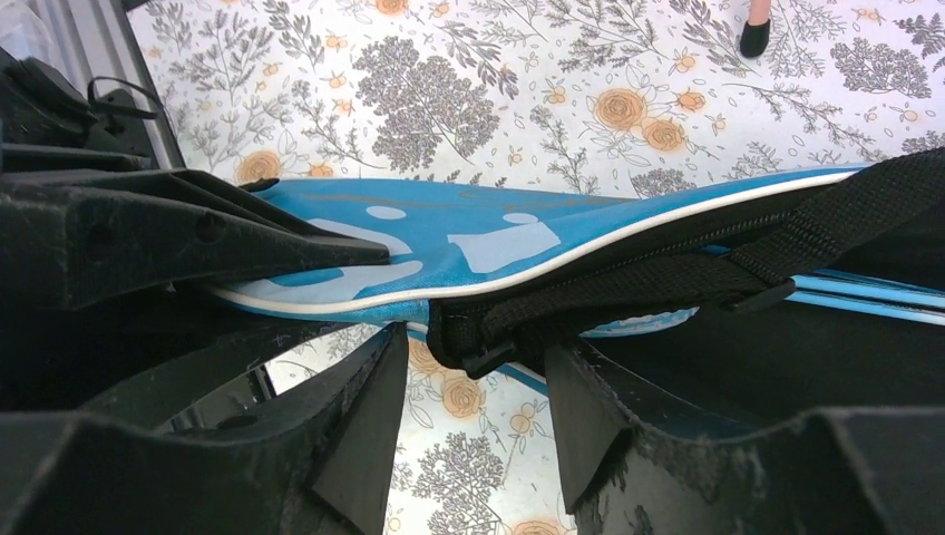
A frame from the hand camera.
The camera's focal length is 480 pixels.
sideways offset the black strap at x=894, y=190 vs gripper
Use mm. Answer: 92 mm right.
